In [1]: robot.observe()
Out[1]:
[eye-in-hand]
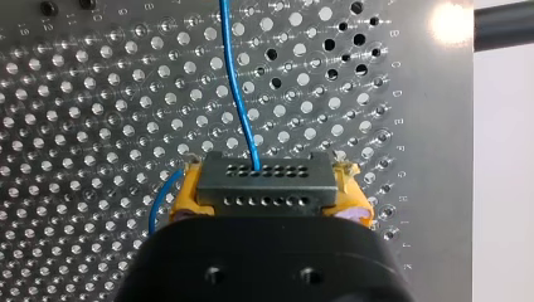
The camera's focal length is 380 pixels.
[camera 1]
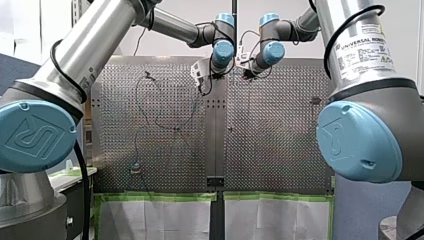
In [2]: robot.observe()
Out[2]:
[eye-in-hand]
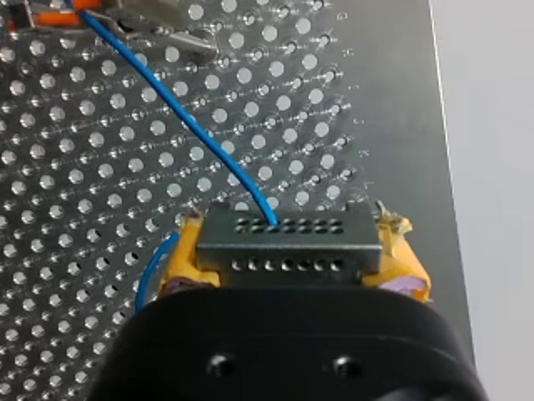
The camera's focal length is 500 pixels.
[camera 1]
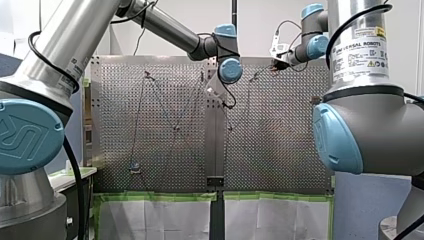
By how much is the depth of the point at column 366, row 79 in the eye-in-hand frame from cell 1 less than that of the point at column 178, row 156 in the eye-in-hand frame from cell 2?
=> 2.2 inches.
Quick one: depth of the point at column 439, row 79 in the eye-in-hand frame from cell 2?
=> 11.5 inches.
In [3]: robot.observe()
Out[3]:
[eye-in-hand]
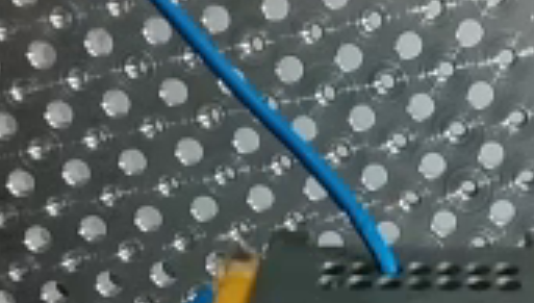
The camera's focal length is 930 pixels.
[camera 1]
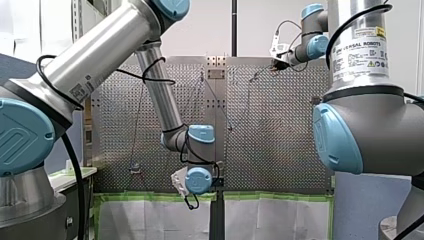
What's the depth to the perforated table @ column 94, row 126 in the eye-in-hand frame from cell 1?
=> 11.8 inches.
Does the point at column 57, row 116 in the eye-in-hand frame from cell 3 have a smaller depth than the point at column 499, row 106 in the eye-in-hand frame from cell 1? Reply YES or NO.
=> NO.
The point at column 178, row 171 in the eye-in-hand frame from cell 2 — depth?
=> 12.7 inches.
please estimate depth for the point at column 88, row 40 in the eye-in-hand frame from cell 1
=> 11.1 inches.
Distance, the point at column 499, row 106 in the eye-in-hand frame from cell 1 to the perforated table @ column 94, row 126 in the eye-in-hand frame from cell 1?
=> 12.4 inches.
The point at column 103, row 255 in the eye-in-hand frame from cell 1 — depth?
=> 13.4 inches.
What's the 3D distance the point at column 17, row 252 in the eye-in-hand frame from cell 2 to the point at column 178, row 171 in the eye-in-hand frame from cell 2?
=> 5.0 inches.
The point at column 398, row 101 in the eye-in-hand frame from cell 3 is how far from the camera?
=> 12.2 inches.
